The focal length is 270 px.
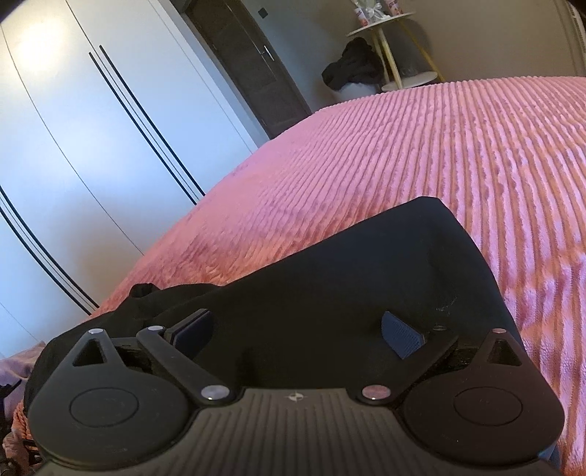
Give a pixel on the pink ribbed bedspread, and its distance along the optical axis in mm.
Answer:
[458,147], 265 mm

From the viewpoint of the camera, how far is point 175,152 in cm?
137.9

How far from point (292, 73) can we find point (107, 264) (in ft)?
9.022

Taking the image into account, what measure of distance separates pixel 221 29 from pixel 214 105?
2453 millimetres

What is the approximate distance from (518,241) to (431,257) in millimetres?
67

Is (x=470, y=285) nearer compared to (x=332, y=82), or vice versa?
(x=470, y=285)

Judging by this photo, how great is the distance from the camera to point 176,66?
4.059 feet

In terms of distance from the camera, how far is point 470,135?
268mm

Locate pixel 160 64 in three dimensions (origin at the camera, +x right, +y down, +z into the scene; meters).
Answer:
(-0.786, -1.099, 1.180)

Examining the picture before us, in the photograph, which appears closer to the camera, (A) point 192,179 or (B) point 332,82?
(A) point 192,179

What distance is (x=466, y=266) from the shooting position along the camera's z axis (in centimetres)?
14.9

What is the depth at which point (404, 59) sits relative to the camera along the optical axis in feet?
5.432

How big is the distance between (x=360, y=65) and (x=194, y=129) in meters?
1.318

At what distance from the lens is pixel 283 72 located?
2.715 m

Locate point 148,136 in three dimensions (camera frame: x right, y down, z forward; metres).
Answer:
(-0.814, -0.651, 1.270)

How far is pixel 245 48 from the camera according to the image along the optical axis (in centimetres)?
270.9

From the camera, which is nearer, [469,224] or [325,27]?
[469,224]

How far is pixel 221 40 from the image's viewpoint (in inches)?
110.20
